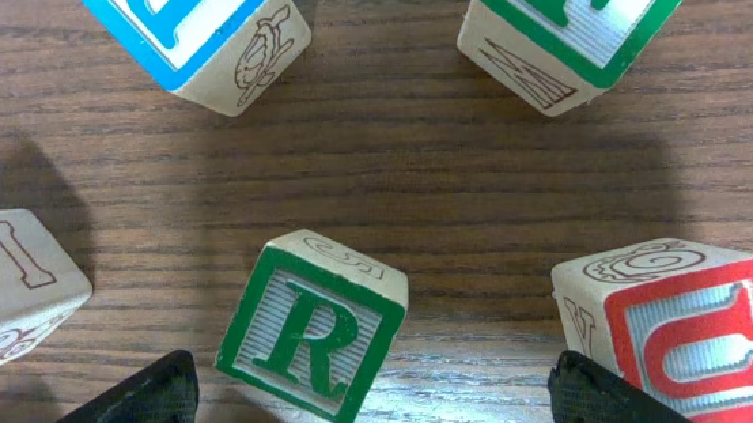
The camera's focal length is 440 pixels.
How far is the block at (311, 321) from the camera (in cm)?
8.3
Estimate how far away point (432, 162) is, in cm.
11.0
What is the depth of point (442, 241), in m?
0.111
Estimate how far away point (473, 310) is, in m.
0.112
